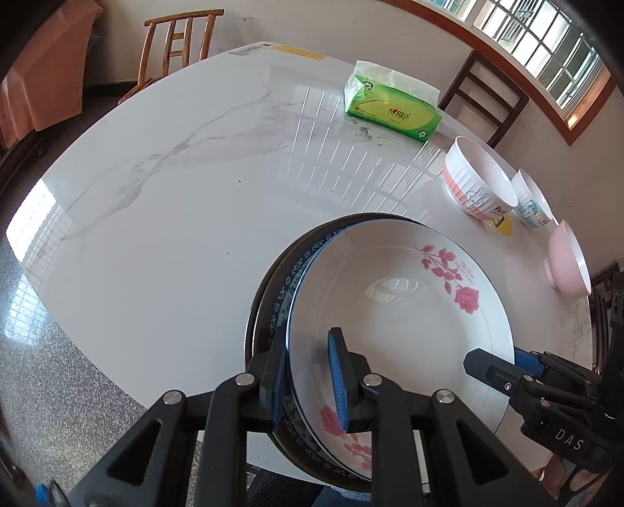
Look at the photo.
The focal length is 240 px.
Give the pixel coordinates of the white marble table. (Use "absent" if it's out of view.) (176, 215)
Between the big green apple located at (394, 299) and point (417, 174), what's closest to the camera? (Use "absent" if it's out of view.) absent
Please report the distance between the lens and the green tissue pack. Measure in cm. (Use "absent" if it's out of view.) About 25.0 centimetres.
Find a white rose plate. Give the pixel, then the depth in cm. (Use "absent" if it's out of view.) (398, 312), 15.7 centimetres
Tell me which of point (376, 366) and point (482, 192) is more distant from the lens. Point (482, 192).
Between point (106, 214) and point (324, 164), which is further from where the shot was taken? Point (324, 164).
